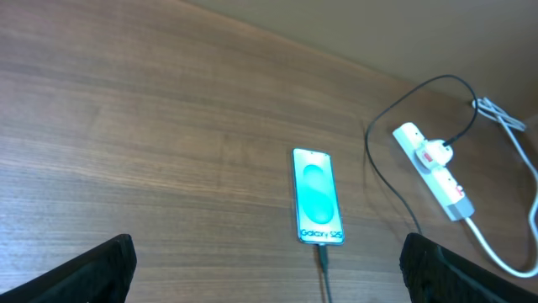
the Galaxy phone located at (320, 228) less than 0.2 m from the end effector fingertips
Reply YES or NO.
NO.
